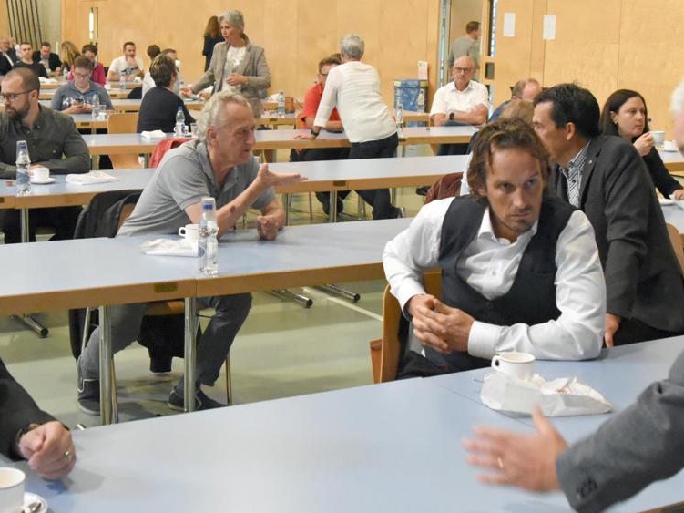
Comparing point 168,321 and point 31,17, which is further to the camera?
point 31,17

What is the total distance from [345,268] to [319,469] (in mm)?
1779

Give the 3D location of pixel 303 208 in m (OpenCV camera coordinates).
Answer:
(-0.34, -0.43, 9.20)

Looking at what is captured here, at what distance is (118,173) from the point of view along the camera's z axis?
5904 mm

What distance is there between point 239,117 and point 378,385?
1.90 metres

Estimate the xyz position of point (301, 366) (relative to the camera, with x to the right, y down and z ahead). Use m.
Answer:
(-0.19, 0.52, 4.91)

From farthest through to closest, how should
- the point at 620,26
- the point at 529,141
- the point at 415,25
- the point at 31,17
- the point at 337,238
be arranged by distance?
the point at 31,17 → the point at 415,25 → the point at 620,26 → the point at 337,238 → the point at 529,141

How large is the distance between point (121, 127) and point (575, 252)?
5.97 meters

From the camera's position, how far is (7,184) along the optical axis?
5.36 metres

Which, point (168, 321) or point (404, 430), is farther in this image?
point (168, 321)

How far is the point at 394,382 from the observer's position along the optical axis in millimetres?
2447

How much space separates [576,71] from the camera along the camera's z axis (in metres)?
12.1

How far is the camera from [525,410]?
7.46ft

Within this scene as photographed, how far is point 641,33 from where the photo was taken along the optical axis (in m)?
11.3

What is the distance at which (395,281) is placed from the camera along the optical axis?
3061 millimetres

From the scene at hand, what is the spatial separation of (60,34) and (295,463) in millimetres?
23556

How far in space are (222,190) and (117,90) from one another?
10478 millimetres

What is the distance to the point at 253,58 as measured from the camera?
9486 millimetres

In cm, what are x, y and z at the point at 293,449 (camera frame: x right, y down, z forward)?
(-9, 38, 203)

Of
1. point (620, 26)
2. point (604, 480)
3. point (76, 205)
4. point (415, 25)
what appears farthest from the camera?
point (415, 25)

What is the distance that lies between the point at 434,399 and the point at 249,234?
2.00 meters

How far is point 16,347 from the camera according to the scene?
16.4ft

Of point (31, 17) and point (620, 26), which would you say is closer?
point (620, 26)
